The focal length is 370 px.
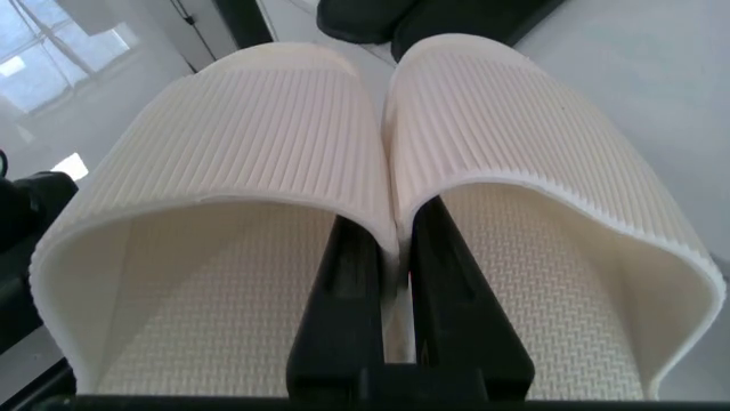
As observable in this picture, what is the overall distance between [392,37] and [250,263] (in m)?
0.242

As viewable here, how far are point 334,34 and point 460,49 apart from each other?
20.6cm

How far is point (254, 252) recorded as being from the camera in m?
0.153

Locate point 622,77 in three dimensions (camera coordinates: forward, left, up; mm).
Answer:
(289, -201, 100)

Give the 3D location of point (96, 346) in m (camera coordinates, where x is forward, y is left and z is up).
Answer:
(0.127, 0.091, -0.048)

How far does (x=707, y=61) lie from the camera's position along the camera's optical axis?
0.278 metres

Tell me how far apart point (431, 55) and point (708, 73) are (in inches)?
9.94

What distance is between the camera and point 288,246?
15.3cm

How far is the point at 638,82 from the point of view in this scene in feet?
0.934

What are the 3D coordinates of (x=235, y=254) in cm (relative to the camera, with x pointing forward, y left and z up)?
(15.2, 5.2, -2.0)

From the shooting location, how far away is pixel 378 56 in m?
0.333

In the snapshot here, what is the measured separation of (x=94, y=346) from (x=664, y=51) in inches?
15.71

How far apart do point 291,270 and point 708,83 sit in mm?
327

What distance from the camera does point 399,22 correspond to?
0.310 m

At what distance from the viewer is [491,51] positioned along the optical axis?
16.6cm

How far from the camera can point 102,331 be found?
0.416 feet

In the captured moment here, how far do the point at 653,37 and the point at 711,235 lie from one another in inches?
6.53

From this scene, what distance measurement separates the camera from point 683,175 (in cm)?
24.9
